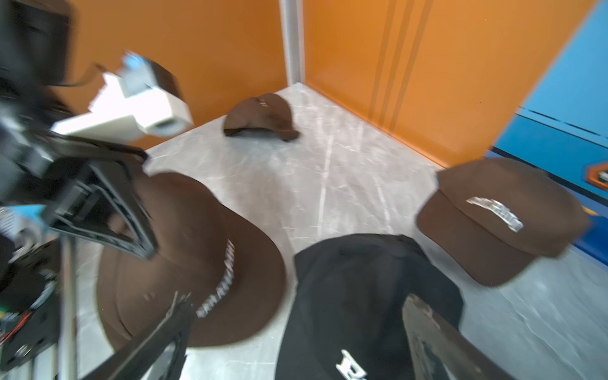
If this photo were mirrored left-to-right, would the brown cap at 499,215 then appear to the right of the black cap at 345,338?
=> no
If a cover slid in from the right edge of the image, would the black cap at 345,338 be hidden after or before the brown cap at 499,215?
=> after
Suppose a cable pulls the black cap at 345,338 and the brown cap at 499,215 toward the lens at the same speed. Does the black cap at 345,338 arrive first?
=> yes
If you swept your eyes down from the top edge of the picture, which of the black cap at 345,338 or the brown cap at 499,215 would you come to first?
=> the brown cap
